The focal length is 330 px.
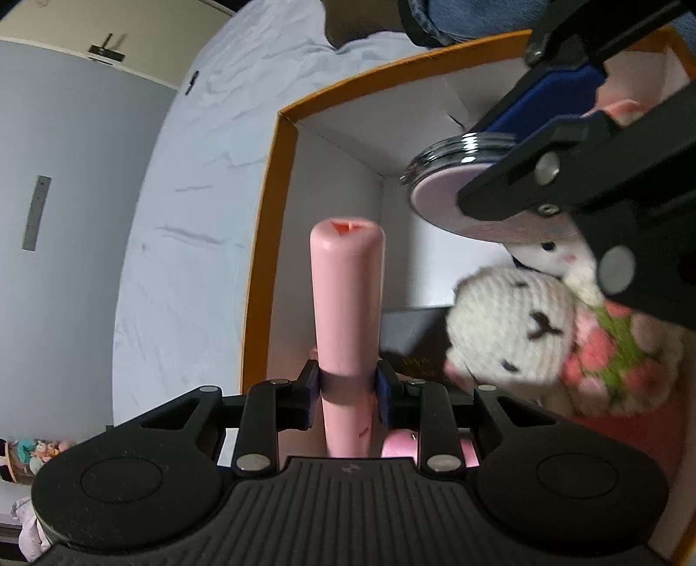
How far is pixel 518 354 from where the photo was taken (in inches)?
4.44

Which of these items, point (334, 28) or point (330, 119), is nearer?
point (330, 119)

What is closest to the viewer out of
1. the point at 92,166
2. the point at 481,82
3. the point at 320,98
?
the point at 481,82

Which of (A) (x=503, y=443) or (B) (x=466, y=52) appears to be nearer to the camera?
(A) (x=503, y=443)

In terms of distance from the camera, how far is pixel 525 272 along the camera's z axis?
127 mm

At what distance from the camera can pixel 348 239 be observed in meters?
0.100

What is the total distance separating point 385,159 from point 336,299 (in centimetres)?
15.4

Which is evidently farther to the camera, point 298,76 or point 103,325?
point 103,325

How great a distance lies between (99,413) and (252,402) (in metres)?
1.834

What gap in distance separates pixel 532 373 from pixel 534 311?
0.024 meters

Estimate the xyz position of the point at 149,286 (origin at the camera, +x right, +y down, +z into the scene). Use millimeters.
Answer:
(-495, -9, 691)

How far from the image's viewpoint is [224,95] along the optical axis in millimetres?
545

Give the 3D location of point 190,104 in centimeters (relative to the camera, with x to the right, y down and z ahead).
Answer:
(-46.6, -54.2, 75.2)

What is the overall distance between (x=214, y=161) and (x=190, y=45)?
72.56 inches

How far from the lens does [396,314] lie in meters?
0.208

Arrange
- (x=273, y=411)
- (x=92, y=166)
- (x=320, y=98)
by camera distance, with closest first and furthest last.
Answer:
(x=273, y=411)
(x=320, y=98)
(x=92, y=166)

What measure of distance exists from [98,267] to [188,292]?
1.201 m

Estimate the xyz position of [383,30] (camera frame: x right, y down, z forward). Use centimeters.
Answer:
(3.6, -28.4, 27.1)

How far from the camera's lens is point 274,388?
9.9 centimetres

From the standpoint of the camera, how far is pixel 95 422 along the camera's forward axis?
1.220 m

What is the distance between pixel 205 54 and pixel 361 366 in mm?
1220

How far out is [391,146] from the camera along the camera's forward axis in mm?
207

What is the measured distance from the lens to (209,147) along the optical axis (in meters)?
0.534
